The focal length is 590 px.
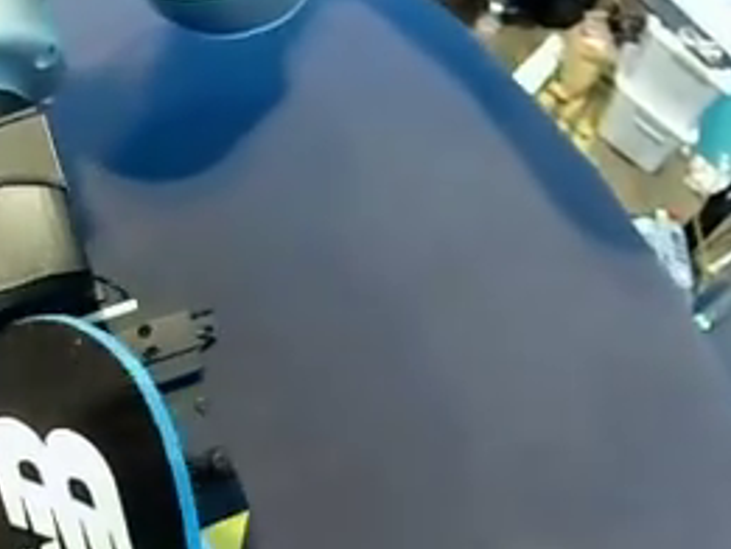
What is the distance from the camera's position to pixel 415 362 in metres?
0.30

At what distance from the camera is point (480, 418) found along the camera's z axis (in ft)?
0.96

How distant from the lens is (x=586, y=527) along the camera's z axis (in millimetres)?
277

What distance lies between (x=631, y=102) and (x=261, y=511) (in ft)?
6.13

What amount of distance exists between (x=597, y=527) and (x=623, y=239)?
206 millimetres

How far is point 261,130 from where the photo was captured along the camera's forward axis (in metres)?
0.36

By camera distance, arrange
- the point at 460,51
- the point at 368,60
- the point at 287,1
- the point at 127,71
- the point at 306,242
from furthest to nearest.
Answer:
the point at 460,51 → the point at 368,60 → the point at 127,71 → the point at 306,242 → the point at 287,1

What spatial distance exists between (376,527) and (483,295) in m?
0.14

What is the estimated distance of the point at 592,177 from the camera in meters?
0.43

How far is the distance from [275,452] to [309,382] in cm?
3.8

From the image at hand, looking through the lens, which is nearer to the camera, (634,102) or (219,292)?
(219,292)

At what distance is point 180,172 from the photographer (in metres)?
0.33

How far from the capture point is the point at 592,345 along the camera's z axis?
34.0 centimetres

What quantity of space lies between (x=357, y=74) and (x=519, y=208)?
0.15 meters

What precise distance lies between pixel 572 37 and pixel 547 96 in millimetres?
231

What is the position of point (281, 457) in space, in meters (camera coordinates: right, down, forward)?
(-0.036, 0.081, 0.251)

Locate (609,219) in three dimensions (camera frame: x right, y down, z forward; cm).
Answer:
(17.9, -4.7, 40.8)

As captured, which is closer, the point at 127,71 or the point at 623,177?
the point at 127,71

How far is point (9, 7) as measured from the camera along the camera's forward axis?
0.486ft

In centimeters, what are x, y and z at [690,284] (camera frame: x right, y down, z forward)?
(62.6, -1.9, 101.4)

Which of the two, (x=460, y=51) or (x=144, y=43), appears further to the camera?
(x=460, y=51)

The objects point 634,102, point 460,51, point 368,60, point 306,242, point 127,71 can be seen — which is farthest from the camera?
point 634,102

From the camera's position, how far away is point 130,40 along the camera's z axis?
0.39 m
